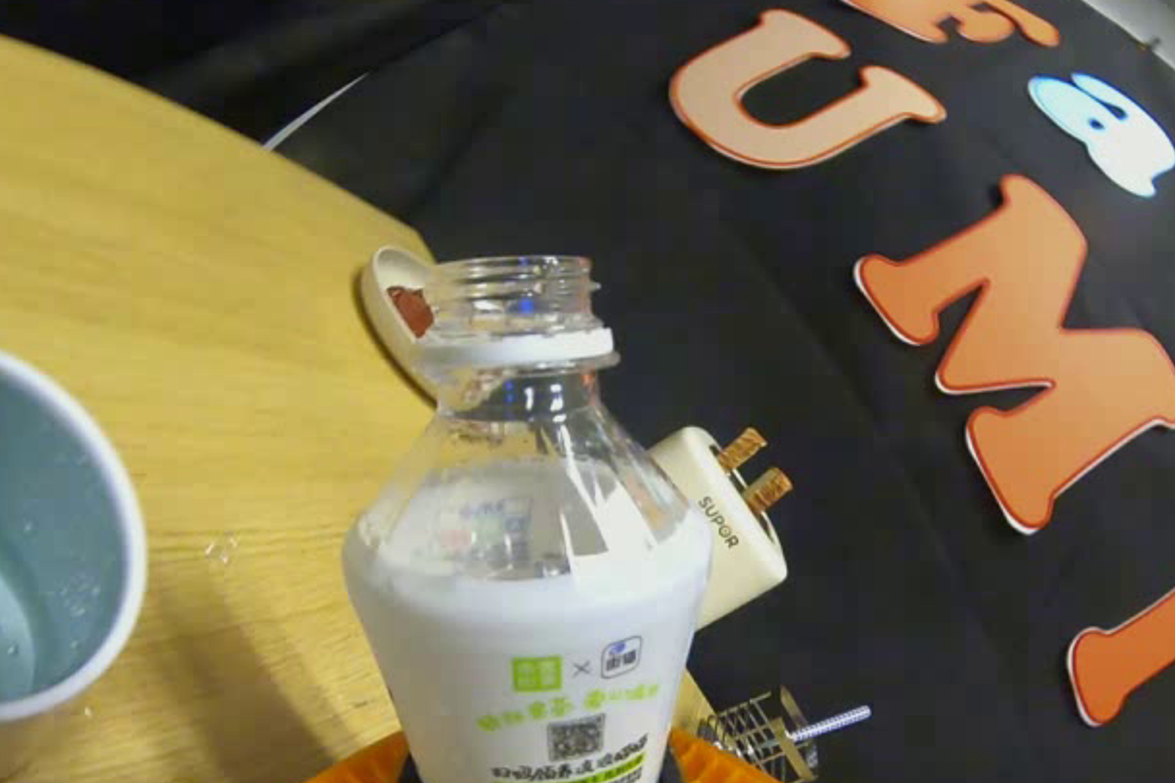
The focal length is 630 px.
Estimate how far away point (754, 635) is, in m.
0.575
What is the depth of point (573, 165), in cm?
68.9
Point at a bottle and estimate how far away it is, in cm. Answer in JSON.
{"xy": [528, 546], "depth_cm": 8.0}
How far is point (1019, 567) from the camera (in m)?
0.483
